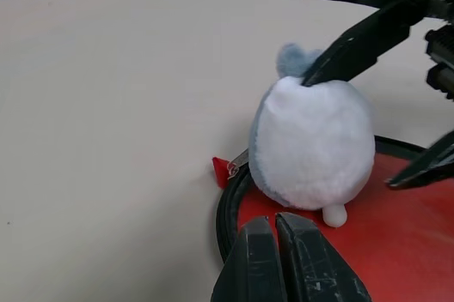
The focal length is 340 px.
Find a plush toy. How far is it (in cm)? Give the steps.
Location: (312, 139)
Endpoints: (289, 206), (336, 81)
Size in pixels = sqrt((336 - 289)^2 + (206 - 81)^2) = 134 px
Actual size: about 7.5 cm
Depth = focal length * actual size / size in pixels = 340 * 7.5 / 134 = 19.0 cm
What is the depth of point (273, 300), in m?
0.061
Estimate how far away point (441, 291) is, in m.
0.176
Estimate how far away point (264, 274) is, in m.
0.066
